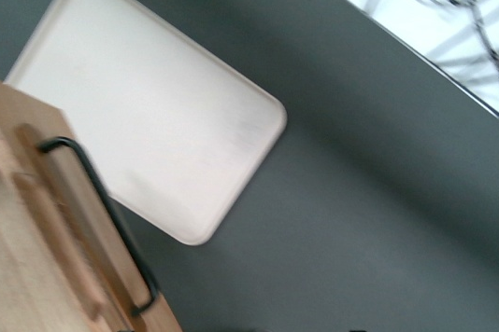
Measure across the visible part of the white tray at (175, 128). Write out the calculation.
Actual size ≈ 39.2 cm
Edge pixels: (33, 35), (245, 184)
Size in pixels = sqrt((245 - 33)^2 + (184 - 35)^2) = 259 px
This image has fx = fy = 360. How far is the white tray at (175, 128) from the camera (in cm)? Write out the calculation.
Distance = focal length * actual size / size in pixels = 360 * 39.2 / 259 = 54.5 cm
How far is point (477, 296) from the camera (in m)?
0.613
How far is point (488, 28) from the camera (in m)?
0.569
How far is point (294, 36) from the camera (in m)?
0.556
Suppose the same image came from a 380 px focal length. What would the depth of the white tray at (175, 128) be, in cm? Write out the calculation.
Distance = focal length * actual size / size in pixels = 380 * 39.2 / 259 = 57.5 cm
